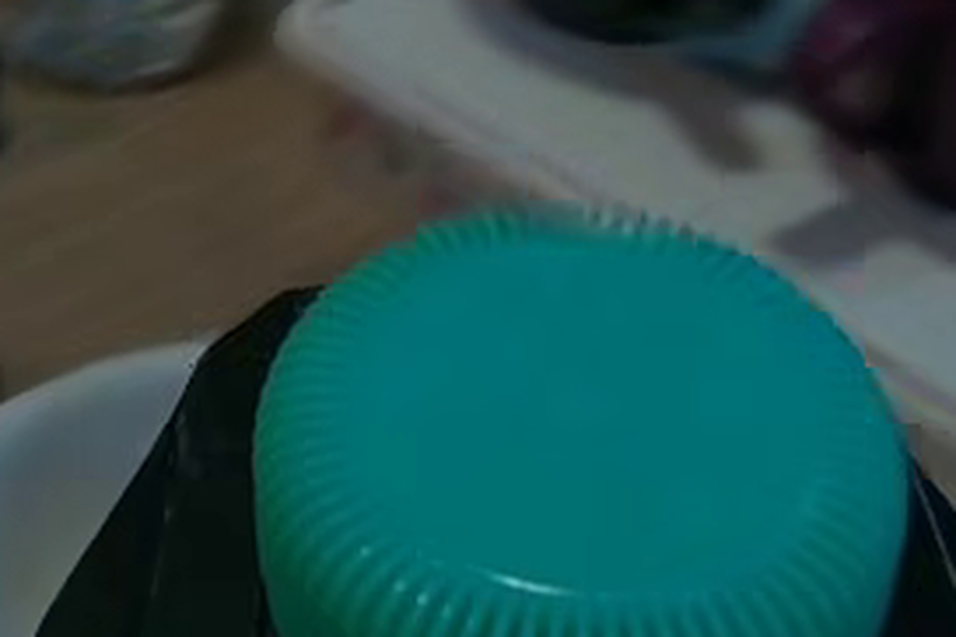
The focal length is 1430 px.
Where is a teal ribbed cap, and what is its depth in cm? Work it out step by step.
Pixel: (583, 470)
Endpoints: (260, 539), (901, 539)
Size in pixels = 901 - 260 = 641 px
Physical size ≈ 2.8 cm
Depth = focal length * physical size / size in pixels = 1430 * 2.8 / 641 = 6.2 cm
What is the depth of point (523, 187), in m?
0.38
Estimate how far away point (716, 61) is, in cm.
42.3
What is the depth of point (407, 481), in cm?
6.1
